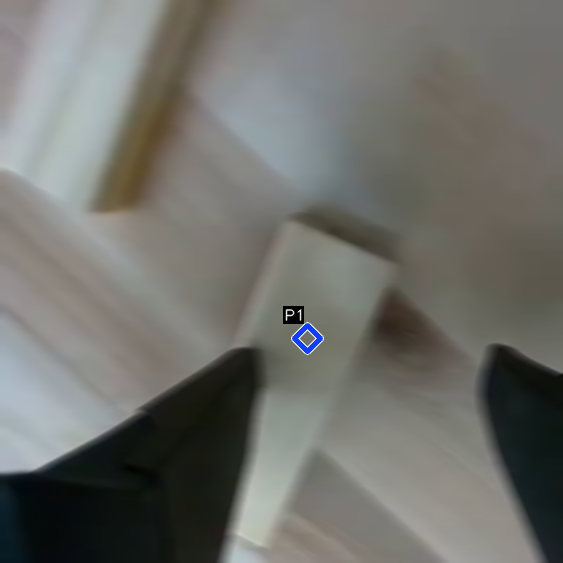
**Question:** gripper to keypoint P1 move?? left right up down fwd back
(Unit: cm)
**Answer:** Left: 1.3 cm, up: 0.7 cm and forward: 0.3 cm

